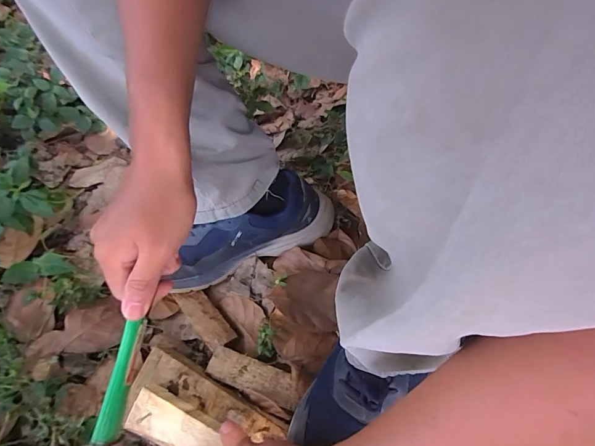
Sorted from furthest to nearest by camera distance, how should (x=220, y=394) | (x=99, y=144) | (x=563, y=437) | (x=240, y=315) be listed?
(x=99, y=144) → (x=240, y=315) → (x=220, y=394) → (x=563, y=437)

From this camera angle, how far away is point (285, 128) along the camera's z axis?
656 mm

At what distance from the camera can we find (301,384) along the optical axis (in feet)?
1.350

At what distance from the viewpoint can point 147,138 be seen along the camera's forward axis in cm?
29.2

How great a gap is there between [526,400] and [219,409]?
1.055ft

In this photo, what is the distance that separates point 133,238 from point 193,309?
23.1cm

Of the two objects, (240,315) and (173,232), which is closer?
(173,232)

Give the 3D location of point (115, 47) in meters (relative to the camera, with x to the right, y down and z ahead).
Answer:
(-0.181, -0.176, 0.385)

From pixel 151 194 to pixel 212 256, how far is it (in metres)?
0.217

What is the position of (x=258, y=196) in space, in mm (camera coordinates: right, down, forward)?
(-48, -34, 471)

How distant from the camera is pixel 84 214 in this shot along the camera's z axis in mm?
643

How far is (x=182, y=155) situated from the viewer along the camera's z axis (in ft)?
0.999

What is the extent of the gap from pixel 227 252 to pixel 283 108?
1.118 ft

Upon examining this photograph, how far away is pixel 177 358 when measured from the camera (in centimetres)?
44.3

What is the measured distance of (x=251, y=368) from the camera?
0.433 m

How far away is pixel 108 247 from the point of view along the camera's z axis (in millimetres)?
294

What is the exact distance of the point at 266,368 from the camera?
0.431 m

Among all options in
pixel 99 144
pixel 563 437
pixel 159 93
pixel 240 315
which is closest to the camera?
pixel 563 437

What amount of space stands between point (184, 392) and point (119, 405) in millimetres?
145

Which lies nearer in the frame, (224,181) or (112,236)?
(112,236)

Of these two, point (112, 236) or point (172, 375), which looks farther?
point (172, 375)

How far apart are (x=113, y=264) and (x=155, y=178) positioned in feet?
0.246

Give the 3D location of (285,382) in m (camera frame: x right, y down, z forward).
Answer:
(-0.013, 0.182, 0.423)
